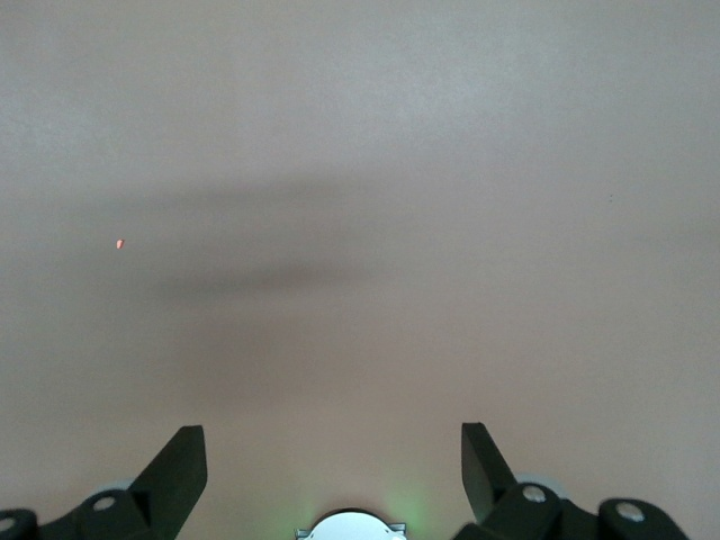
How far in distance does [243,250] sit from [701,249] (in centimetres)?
62.2

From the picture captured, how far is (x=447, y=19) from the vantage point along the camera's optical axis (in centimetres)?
50.3

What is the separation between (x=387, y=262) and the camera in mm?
591

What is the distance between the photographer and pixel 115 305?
0.606m

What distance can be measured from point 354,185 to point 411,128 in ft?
0.323

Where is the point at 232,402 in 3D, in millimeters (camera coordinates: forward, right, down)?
(656, -197, 197)

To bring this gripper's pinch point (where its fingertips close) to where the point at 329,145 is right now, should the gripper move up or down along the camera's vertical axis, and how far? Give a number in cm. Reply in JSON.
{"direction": "up", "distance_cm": 21.8}

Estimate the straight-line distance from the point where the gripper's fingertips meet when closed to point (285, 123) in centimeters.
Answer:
45.2

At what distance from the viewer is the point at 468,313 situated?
2.016 ft

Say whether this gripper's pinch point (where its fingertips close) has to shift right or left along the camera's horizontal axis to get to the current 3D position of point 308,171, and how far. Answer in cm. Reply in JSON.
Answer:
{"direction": "left", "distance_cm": 5.8}

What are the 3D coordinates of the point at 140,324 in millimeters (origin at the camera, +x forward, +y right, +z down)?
(616, -317, 75)

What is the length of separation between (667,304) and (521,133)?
33.0 cm

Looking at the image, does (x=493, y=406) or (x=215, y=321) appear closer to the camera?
(x=215, y=321)

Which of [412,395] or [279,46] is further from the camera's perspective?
[412,395]

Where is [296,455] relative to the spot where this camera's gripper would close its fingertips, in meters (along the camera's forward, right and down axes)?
(0.522, -0.094, 0.230)

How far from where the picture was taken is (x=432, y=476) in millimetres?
701

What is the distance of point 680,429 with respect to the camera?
677 mm

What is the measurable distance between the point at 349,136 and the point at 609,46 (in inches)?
12.85

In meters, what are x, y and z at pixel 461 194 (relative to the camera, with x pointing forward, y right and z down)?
(0.564, 0.128, -0.101)

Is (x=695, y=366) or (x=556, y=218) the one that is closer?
(x=556, y=218)

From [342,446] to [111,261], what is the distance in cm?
43.2

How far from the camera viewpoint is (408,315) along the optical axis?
0.615m

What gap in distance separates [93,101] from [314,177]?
28.2 centimetres

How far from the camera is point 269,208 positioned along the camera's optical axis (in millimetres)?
568

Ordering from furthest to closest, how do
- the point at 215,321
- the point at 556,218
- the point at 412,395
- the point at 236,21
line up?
the point at 412,395 → the point at 215,321 → the point at 556,218 → the point at 236,21

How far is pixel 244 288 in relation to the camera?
0.601m

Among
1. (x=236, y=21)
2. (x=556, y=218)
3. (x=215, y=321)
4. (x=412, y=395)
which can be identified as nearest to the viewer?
(x=236, y=21)
